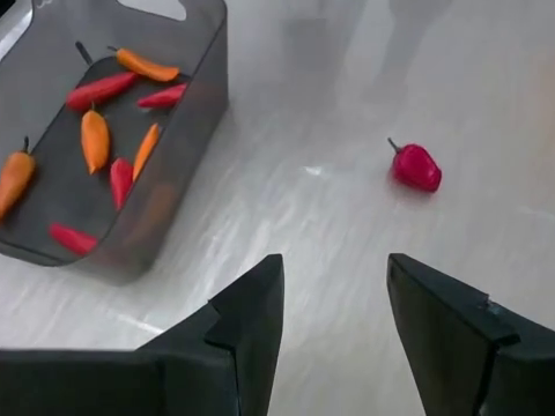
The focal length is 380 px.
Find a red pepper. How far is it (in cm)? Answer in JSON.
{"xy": [97, 91], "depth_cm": 28.9}
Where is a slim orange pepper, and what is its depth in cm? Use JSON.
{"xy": [95, 132], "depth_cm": 27.0}
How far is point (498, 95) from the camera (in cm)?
32.3
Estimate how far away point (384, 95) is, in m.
0.317
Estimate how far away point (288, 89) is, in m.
0.316
